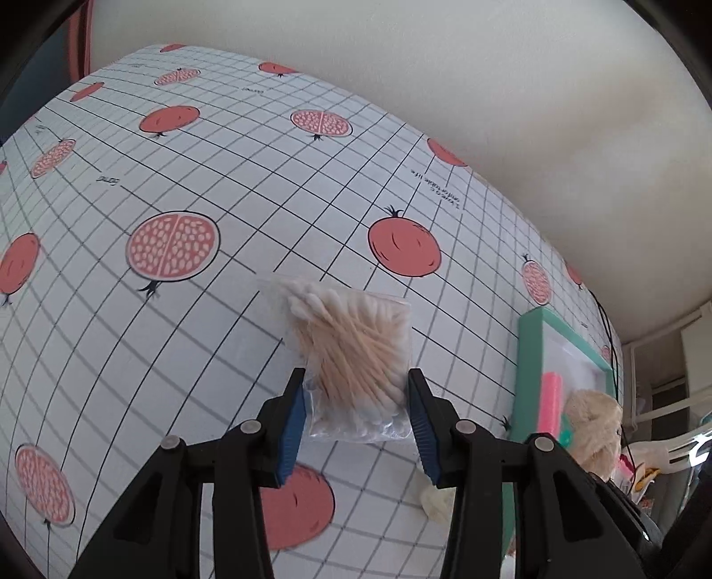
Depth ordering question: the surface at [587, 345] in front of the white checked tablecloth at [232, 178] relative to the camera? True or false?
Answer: false
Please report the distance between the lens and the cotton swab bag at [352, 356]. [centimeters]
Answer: 11.5
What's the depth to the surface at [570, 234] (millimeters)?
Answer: 371
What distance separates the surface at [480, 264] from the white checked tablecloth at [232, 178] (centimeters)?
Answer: 24.7
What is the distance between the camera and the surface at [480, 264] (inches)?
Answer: 10.1
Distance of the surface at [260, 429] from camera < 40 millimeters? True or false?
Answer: false
